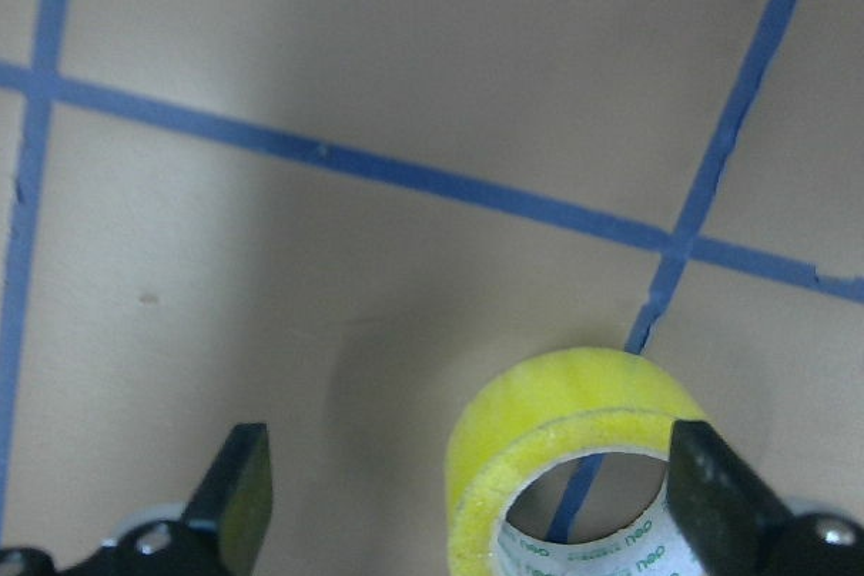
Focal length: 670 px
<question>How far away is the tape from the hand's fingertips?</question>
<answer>approx. 7.8cm</answer>
